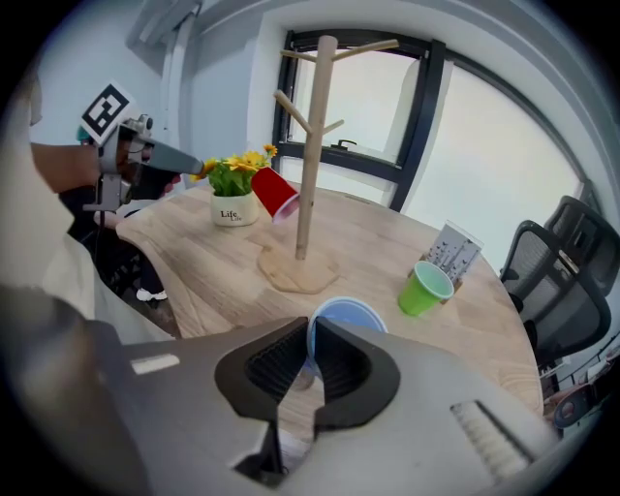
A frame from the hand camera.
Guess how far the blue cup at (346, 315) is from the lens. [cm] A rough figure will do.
approximately 13 cm
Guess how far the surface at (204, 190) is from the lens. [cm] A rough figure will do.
approximately 53 cm
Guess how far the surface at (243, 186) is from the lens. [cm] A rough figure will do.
approximately 31 cm
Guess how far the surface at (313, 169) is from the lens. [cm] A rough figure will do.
approximately 18 cm
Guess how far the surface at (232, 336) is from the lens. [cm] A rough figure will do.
approximately 7 cm
